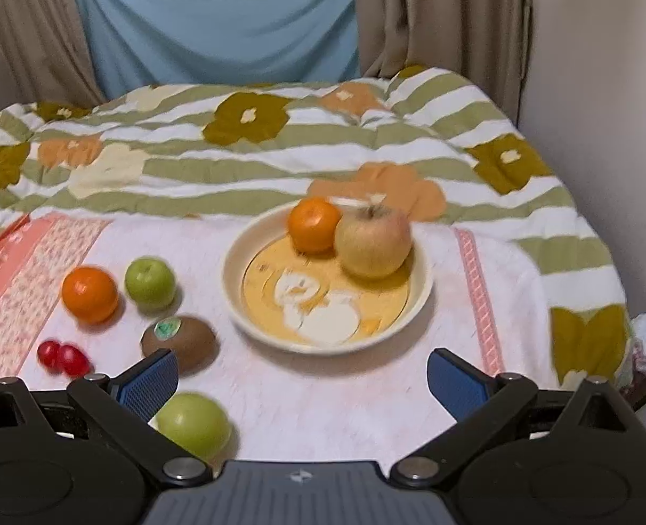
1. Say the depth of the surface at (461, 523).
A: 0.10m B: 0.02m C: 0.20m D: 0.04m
D
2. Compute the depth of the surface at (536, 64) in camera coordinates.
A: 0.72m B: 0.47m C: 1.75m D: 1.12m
D
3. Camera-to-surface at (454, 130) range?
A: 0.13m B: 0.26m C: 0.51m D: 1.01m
D
